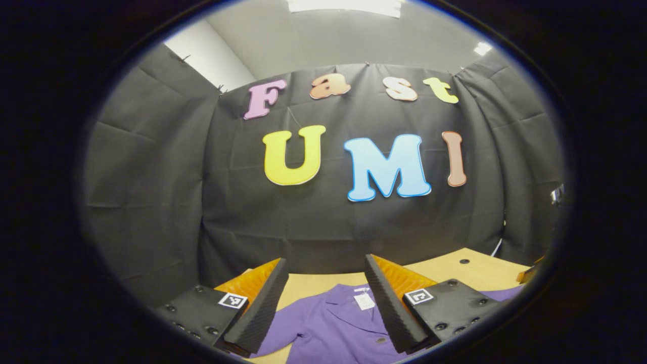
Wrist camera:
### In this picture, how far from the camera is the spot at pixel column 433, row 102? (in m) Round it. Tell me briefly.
Depth: 0.74 m.

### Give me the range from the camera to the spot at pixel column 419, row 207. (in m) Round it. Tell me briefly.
I'd estimate 0.68 m.

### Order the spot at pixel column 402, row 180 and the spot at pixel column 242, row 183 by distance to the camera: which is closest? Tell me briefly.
The spot at pixel column 402, row 180 is in front.

